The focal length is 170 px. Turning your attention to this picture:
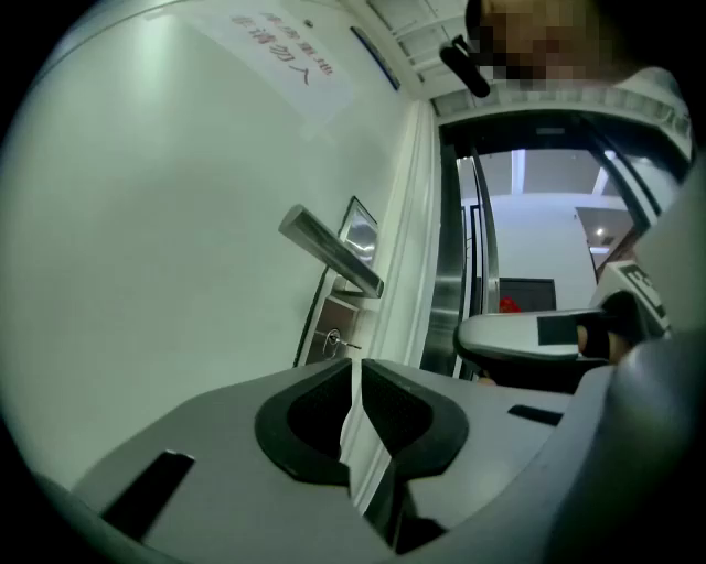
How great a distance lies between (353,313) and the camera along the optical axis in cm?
22.5

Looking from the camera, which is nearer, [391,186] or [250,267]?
[250,267]

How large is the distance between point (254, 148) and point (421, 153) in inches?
18.51

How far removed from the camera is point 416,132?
0.41 m

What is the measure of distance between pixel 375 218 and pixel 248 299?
23.0cm

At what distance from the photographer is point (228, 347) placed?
121 millimetres

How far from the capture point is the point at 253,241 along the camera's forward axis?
13.8 cm

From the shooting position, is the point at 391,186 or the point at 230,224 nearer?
the point at 230,224

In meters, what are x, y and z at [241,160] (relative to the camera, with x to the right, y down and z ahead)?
(-0.105, -0.110, 0.116)

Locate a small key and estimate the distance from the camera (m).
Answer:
(337, 340), 0.204 m

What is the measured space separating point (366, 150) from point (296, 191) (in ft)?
0.63

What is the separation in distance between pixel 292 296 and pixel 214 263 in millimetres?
82

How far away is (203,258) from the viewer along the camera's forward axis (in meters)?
0.11

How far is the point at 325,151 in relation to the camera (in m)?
0.19

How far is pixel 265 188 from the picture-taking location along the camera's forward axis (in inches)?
5.49

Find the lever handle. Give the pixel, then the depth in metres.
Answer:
(328,250), 0.130 metres

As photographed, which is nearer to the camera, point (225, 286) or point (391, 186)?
point (225, 286)

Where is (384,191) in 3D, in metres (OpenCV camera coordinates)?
(0.057, -0.175, 0.307)

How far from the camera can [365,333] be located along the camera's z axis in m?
0.23
